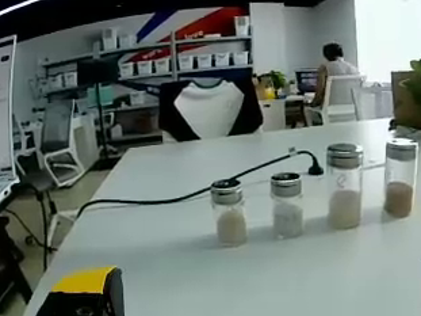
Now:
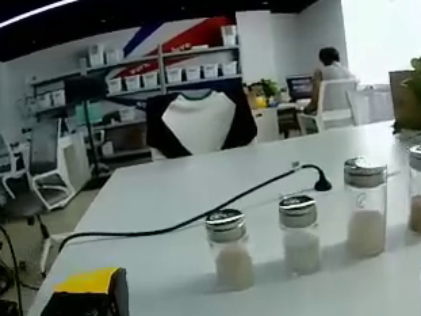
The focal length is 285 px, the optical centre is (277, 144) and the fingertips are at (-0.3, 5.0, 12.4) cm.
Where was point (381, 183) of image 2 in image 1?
[358, 166]
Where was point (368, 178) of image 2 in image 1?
[347, 160]
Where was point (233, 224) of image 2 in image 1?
[233, 190]
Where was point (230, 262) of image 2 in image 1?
[229, 224]
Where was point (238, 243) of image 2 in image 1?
[236, 206]
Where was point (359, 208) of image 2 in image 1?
[340, 187]
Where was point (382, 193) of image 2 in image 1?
[358, 175]
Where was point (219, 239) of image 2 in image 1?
[221, 201]
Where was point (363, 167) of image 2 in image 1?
[342, 150]
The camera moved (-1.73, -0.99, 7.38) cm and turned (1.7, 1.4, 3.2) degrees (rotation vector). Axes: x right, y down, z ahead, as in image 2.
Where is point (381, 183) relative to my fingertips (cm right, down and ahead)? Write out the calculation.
Match in image 1: (358, 166)
Lens distortion: too large to triangulate
Depth by eye ≈ 31.6 cm
Right of the camera ≈ 12.2 cm
Down from the camera ≈ 4.6 cm
Offset = (right, down, depth) − fingertips = (12.2, 4.6, 31.6) − (-0.3, 5.0, 12.4) = (12.5, -0.4, 19.2) cm
Between the fingers? no
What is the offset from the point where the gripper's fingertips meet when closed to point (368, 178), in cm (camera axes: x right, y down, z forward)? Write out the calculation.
Match in image 1: (347, 160)
Lens distortion: too large to triangulate
Depth by eye ≈ 31.3 cm
Right of the camera ≈ 10.5 cm
Down from the camera ≈ 3.8 cm
Offset = (right, down, depth) − fingertips = (10.5, 3.8, 31.3) − (-0.3, 5.0, 12.4) = (10.8, -1.2, 18.9) cm
Between the fingers? no
